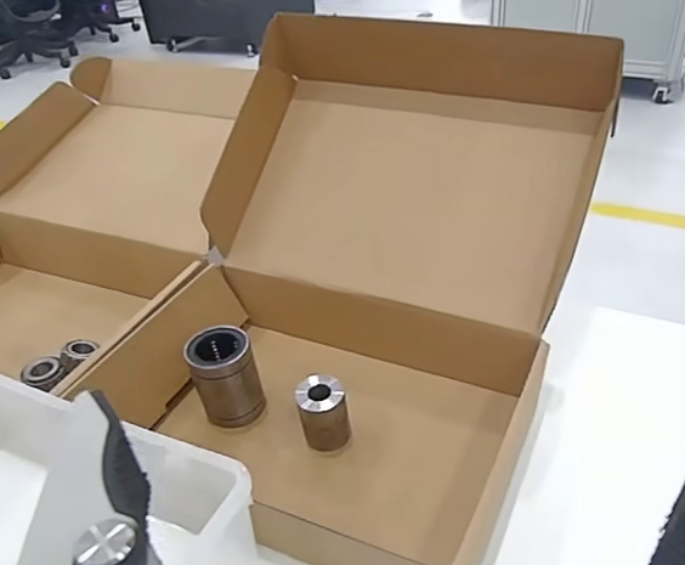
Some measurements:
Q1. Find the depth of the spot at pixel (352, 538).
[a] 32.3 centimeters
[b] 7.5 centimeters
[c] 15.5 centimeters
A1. a

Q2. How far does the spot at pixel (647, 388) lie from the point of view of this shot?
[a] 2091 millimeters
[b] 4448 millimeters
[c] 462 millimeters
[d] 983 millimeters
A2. c

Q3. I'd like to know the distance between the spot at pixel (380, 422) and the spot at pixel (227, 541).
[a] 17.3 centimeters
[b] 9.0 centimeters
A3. a

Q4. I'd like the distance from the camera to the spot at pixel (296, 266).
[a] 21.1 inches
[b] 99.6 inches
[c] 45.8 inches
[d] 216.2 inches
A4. a

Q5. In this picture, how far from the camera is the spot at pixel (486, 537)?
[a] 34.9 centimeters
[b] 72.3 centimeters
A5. a

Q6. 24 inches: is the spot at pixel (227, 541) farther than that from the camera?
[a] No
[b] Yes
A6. a

